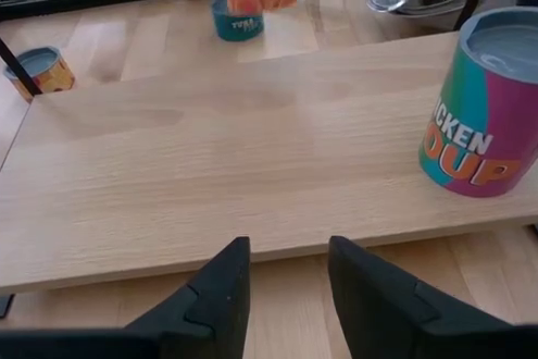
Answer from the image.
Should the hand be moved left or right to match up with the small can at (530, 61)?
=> My answer: right.
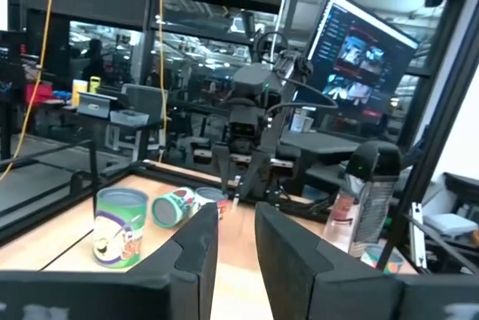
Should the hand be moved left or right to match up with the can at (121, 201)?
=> My answer: left.
